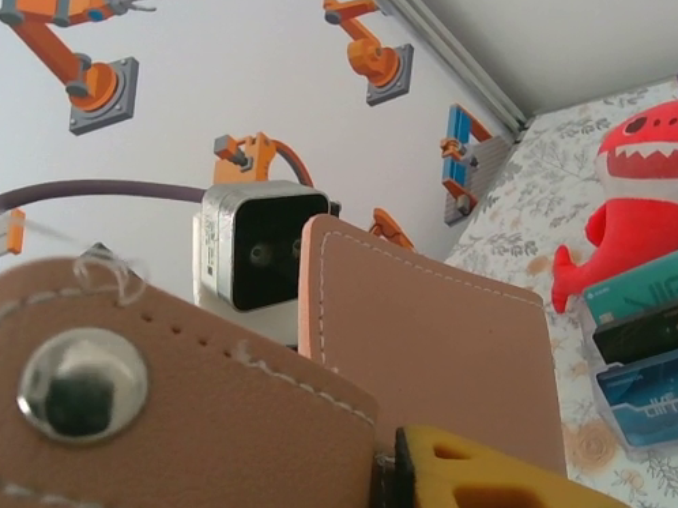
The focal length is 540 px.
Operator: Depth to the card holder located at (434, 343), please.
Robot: Approximately 11.9 cm
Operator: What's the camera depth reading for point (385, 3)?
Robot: Approximately 84.1 cm
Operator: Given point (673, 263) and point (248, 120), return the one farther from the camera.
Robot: Point (248, 120)
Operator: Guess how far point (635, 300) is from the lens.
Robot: Approximately 41.5 cm
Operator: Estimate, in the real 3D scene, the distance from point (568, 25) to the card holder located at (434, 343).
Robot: Approximately 77.9 cm
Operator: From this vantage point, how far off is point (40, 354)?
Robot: Approximately 4.8 cm
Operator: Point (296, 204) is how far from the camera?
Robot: Approximately 19.6 cm
